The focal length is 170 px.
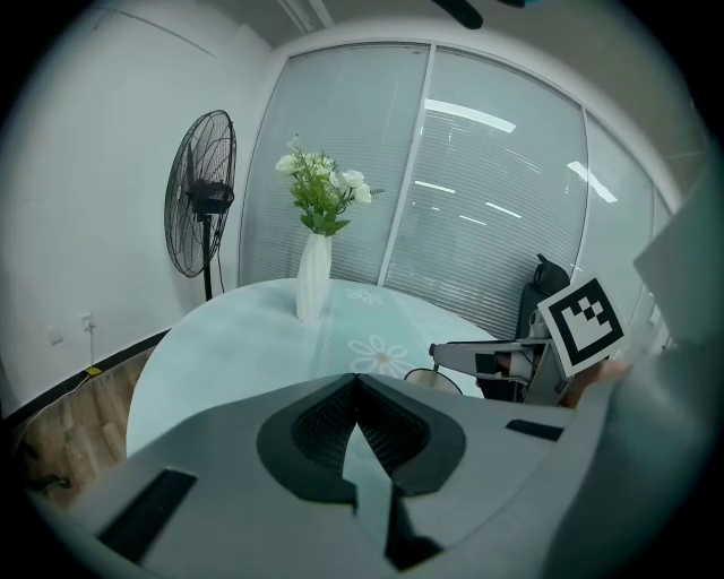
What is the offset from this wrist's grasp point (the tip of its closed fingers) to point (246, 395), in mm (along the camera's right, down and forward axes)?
(-164, 92, 79)

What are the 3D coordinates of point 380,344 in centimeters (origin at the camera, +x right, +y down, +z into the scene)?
(5.0, 12.9, 39.5)

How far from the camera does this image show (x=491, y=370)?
5.06 inches

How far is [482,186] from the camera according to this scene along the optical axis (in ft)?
2.17

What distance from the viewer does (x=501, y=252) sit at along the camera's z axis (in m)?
0.71

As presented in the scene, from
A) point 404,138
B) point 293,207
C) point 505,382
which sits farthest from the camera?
point 293,207

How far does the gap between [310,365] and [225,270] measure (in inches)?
52.41

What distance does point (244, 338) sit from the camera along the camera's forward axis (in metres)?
0.29

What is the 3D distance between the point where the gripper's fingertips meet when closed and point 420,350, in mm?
344

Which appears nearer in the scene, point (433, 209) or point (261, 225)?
point (433, 209)

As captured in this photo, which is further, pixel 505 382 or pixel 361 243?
pixel 361 243

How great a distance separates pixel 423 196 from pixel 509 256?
0.54 meters

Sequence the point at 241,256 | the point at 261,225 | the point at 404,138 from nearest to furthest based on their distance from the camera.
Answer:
the point at 404,138, the point at 261,225, the point at 241,256

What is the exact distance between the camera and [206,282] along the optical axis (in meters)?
0.76

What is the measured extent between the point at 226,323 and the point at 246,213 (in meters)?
1.13

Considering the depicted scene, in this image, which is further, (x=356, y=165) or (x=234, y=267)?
(x=234, y=267)

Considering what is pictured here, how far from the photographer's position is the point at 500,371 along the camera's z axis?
12.4cm

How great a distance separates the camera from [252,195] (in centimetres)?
100.5

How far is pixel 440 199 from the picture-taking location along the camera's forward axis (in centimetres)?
73.7

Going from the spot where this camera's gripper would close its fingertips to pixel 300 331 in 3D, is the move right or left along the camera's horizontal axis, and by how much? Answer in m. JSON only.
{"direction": "left", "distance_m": 0.139}

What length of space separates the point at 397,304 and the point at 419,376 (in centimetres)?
51.0

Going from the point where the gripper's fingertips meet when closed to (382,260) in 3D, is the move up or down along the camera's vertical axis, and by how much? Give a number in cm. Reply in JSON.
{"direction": "up", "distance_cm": 21.2}

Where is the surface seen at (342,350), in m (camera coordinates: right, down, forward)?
(-0.036, 0.124, 0.342)

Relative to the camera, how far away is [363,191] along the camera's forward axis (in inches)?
10.93

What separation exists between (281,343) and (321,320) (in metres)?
0.14

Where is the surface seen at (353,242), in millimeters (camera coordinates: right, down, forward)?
(-32, -261, 909)

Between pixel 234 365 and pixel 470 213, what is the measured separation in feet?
3.36
